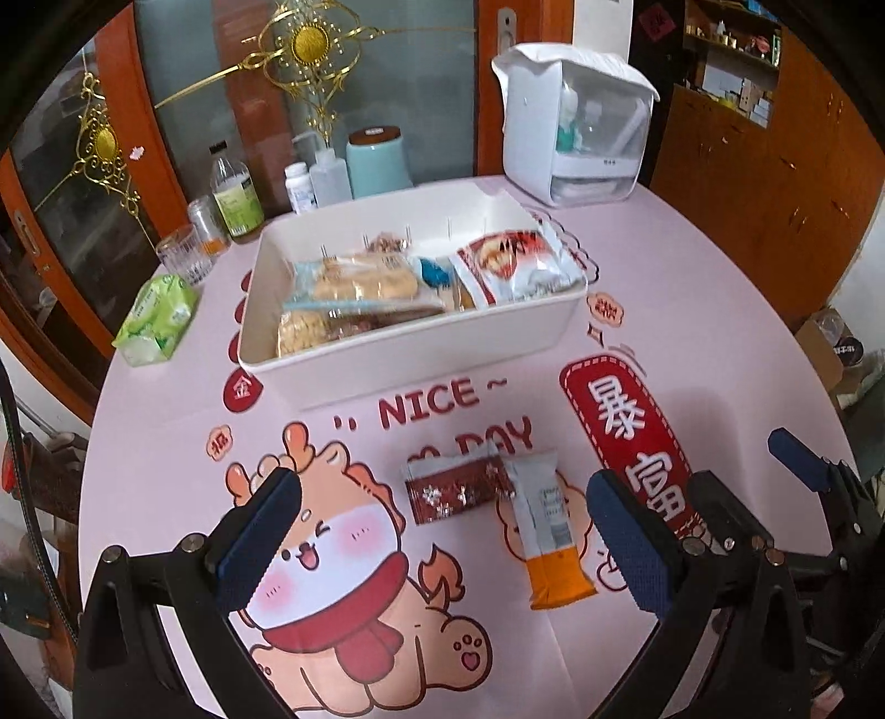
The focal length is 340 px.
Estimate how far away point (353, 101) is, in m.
0.45
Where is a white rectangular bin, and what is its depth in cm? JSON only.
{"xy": [420, 353], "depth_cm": 28.7}
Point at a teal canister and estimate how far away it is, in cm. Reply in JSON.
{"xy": [376, 161], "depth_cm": 45.5}
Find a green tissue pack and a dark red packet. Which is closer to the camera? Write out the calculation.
Green tissue pack: pixel (157, 318), depth ≈ 35.9 cm
Dark red packet: pixel (457, 489), depth ≈ 25.6 cm
Comparison: 25.6 < 35.9
Answer: dark red packet
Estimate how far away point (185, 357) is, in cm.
36.2
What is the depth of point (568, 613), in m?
0.20
